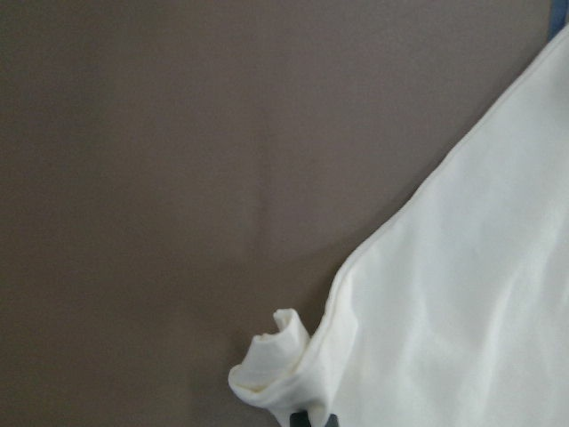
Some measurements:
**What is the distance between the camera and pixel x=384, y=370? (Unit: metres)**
0.173 metres.

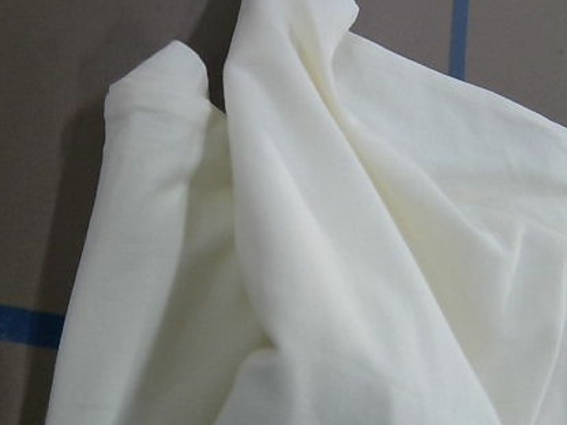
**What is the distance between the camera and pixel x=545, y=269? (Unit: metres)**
0.289 metres.

